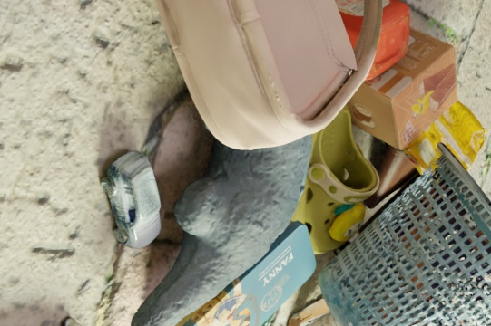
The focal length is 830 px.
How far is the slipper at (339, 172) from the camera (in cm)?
89.2
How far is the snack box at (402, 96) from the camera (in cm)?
88.0
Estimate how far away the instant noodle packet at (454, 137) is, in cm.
95.8
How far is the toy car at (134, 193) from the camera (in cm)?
69.6
